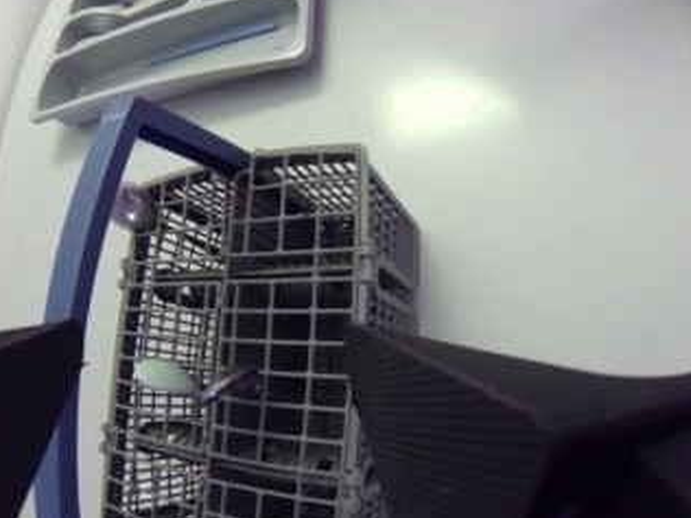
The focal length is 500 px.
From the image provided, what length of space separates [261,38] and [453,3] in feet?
0.61

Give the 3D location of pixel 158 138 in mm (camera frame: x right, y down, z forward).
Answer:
(-81, -53, 202)

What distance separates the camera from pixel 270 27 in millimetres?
427

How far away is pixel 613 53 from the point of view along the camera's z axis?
0.31 metres

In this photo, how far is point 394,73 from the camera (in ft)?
1.22

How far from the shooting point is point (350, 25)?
400 mm

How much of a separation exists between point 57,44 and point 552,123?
560 mm

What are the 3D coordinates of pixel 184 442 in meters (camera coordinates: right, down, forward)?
(-0.078, 0.096, 0.233)

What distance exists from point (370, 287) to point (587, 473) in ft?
0.58

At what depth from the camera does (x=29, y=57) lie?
0.64m

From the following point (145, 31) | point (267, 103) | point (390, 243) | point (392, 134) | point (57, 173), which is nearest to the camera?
point (390, 243)

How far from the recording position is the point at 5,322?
0.49 metres

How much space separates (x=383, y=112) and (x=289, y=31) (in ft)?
0.44

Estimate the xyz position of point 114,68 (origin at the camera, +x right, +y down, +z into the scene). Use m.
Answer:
(-0.267, -0.225, 0.507)

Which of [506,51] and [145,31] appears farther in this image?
[145,31]

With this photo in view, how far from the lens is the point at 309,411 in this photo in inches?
8.23

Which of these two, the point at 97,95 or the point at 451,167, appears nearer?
the point at 451,167

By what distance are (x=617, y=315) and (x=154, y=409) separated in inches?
10.89

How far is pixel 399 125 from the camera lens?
14.24 inches

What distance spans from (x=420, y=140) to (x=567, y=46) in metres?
0.14

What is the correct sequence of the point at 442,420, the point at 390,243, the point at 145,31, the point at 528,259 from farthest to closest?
the point at 145,31
the point at 528,259
the point at 390,243
the point at 442,420

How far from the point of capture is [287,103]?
1.332ft

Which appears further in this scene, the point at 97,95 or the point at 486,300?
the point at 97,95
